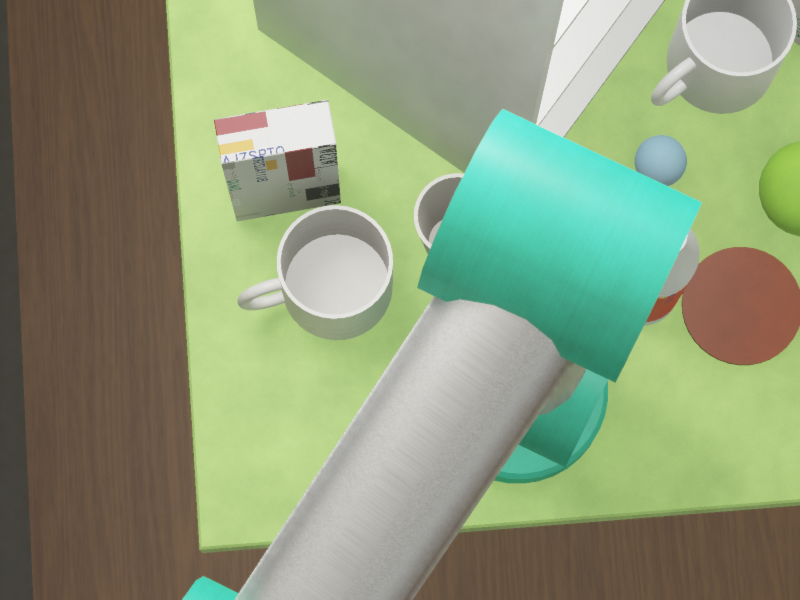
Operator: i need the depth for the ball at (661,159)
In metres, please. Leave out the unit.
Robot: 1.81
Operator: Guess how far the box at (279,160) is from the lens. In metres, please. Leave out the unit.
Robot: 1.69
Operator: Guess how far the mug at (330,274) is from the lens. In metres, please. Leave out the unit.
Robot: 1.83
Operator: What's the distance from my viewpoint to the spot at (593,571)? In metres, please. Leave out the unit.
Robot: 2.45
Operator: Which is the more distant of the spot at (30,223) and the spot at (263,558)?
Robot: spot at (30,223)
Operator: What is the depth value of the spot at (314,482)? In metres, please. Leave out the unit.
Robot: 1.25
Operator: Distance between the spot at (593,571) and the box at (279,160) please
In metres, please. Leave out the unit.
Robot: 0.92
